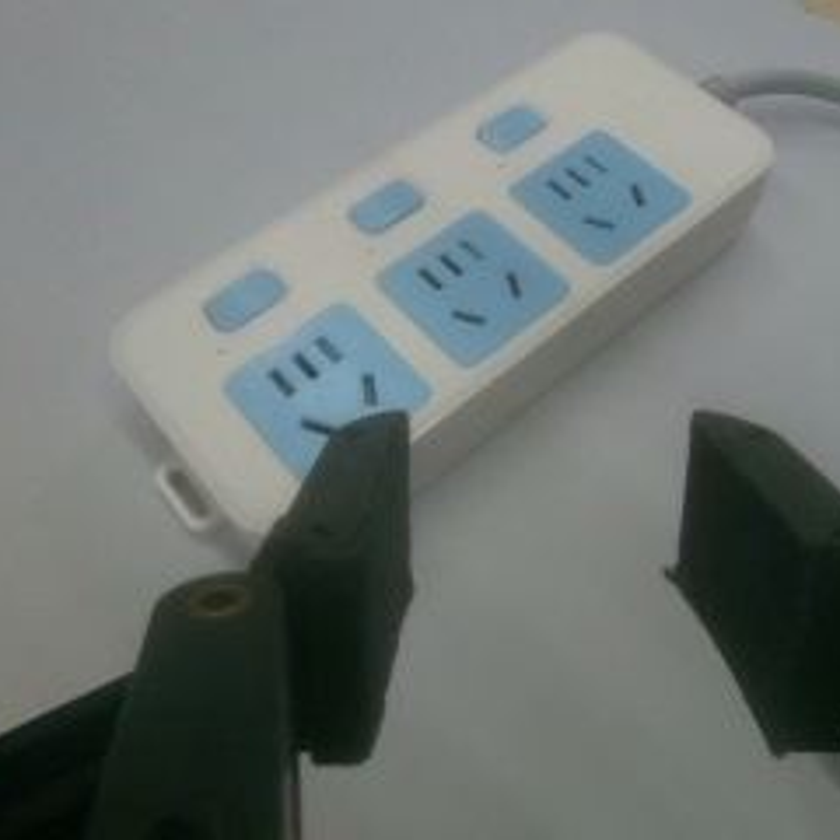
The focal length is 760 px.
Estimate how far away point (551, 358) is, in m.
0.184
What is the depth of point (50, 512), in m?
0.185
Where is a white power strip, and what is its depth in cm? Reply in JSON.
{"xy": [418, 299], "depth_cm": 17.7}
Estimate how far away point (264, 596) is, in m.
0.070
